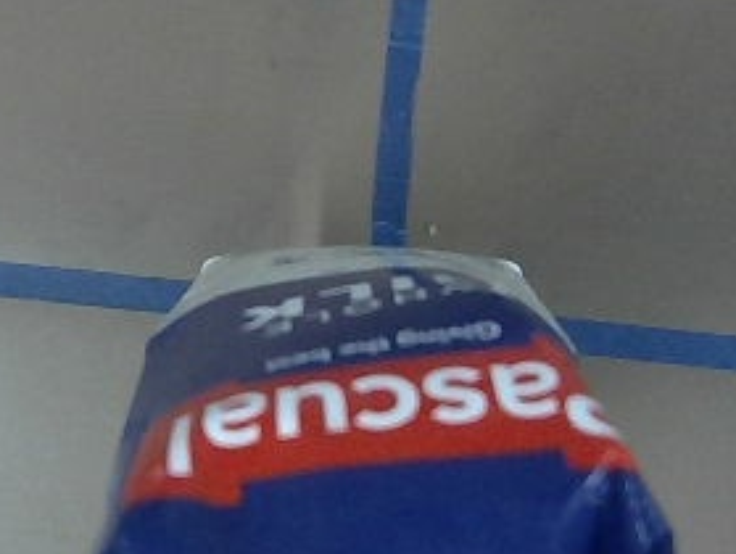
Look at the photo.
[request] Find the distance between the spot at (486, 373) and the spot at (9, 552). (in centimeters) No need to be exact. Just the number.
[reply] 25
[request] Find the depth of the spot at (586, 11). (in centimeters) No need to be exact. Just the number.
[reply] 35
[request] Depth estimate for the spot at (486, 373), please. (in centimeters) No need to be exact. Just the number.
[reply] 14
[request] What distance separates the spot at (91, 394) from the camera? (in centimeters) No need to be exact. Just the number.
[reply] 35
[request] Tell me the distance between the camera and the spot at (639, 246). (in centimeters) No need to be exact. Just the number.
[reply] 36
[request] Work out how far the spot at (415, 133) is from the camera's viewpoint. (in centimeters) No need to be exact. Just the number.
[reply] 35
